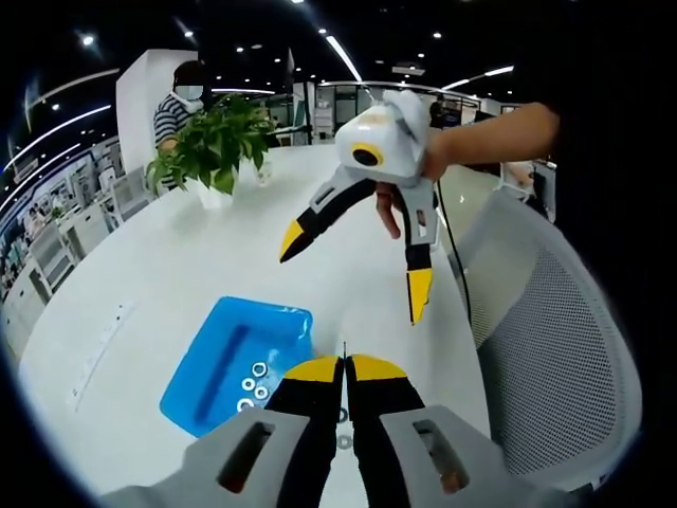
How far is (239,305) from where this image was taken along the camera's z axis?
9.72 inches

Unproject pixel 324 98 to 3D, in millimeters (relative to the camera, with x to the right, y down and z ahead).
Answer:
(-517, -4367, 5145)

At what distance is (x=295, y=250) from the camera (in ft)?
0.809

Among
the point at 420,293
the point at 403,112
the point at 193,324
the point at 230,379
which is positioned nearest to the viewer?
the point at 403,112

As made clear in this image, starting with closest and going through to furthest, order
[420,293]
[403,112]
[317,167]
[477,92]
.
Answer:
[403,112]
[420,293]
[317,167]
[477,92]

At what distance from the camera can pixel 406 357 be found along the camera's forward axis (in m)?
0.237

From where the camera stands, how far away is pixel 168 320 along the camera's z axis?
0.268 meters

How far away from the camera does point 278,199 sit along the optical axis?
64.1 cm

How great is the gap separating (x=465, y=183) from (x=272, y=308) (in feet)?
13.601

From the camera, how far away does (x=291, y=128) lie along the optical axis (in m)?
1.649

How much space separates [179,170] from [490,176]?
5.499m

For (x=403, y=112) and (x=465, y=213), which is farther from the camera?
(x=465, y=213)

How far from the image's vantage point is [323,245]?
43.4 cm

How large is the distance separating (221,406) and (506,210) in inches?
18.91

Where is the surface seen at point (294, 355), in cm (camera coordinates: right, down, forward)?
(-5.7, 11.8, 24.1)

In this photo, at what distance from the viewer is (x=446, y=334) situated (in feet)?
0.845

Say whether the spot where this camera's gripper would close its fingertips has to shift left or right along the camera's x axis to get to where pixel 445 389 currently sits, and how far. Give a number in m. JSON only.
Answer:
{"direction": "right", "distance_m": 0.111}

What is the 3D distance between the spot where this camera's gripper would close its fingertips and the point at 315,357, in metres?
0.144

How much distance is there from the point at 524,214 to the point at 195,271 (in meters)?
0.584

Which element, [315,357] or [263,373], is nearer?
[263,373]

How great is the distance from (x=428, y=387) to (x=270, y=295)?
253mm

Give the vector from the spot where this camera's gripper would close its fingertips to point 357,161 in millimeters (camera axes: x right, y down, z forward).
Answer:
(9, -140, 68)

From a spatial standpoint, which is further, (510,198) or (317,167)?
(317,167)

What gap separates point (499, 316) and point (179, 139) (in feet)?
2.723

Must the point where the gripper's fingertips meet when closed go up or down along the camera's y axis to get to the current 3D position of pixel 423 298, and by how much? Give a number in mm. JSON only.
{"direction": "up", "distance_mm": 21}

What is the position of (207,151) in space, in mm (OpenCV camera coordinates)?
(-342, -262, 448)

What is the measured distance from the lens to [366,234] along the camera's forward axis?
46.3cm
